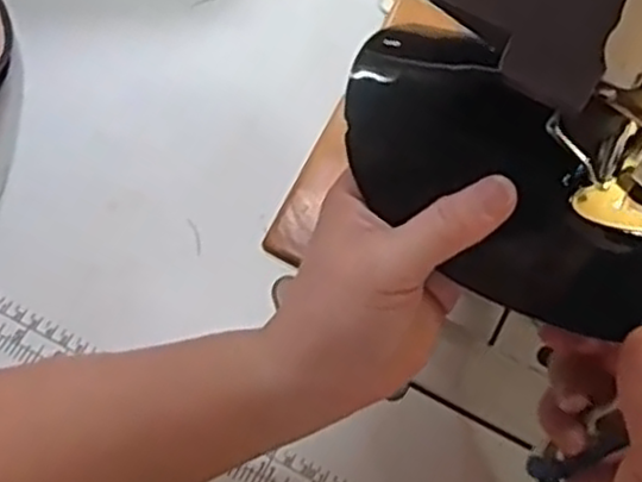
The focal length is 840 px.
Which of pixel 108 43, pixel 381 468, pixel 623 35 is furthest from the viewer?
pixel 108 43

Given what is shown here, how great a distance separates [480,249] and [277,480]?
7.76 inches

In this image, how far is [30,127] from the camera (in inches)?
20.66

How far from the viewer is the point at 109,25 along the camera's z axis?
1.829ft

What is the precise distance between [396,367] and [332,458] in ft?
0.463

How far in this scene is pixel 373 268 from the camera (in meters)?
0.308

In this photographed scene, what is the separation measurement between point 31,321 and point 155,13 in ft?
0.718

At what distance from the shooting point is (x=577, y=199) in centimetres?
31.4

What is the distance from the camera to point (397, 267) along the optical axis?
0.307 meters

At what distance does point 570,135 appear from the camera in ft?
0.950

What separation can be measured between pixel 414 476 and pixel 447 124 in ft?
0.719

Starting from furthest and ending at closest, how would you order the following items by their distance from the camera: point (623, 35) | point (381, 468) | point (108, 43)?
point (108, 43), point (381, 468), point (623, 35)

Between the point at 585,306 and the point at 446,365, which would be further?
the point at 446,365

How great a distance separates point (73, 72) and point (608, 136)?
1.215ft

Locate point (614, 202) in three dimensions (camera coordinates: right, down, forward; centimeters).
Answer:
(11.1, -1.4, 31.3)

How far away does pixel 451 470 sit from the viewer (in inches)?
17.96

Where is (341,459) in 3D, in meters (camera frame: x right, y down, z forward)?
(0.011, 0.118, 0.455)

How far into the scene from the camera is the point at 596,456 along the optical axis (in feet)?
1.170

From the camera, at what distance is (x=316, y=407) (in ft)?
1.111

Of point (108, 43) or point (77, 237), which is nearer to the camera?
point (77, 237)

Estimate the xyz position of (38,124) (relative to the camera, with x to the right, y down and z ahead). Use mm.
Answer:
(-174, -72, 526)

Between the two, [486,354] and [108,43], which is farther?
[108,43]

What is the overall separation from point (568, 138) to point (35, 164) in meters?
0.344
